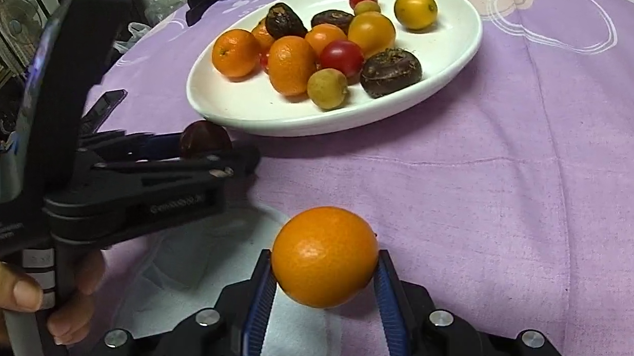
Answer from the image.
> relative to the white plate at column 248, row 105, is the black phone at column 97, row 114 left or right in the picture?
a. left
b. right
a
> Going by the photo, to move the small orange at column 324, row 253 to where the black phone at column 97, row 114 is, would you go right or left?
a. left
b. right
a
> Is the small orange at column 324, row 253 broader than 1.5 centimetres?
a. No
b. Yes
b
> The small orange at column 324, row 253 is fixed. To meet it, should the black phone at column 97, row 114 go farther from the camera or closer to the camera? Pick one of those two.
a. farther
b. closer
b
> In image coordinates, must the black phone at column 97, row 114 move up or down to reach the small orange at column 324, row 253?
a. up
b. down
b
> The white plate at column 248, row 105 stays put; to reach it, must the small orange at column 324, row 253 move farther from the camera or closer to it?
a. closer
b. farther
b
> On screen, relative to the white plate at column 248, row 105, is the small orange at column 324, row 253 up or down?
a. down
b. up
a
